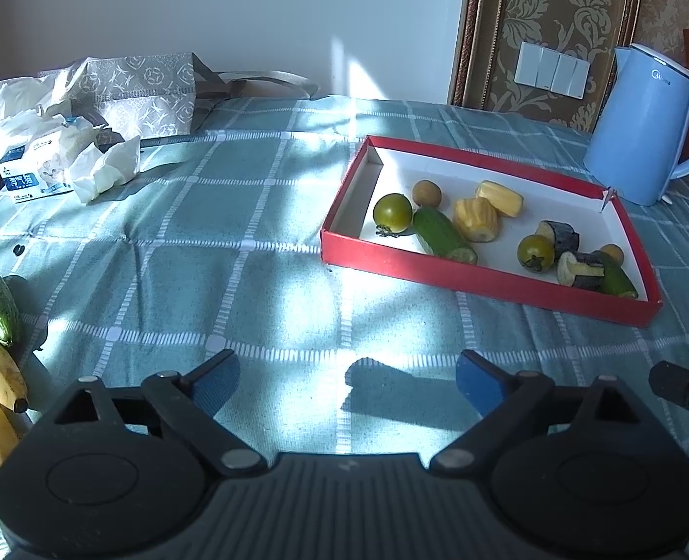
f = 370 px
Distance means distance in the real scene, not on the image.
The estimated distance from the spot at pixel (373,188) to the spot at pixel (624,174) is 39.3 cm.
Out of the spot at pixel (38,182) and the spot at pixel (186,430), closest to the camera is the spot at pixel (186,430).
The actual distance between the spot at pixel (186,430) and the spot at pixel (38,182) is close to 48.3 cm.
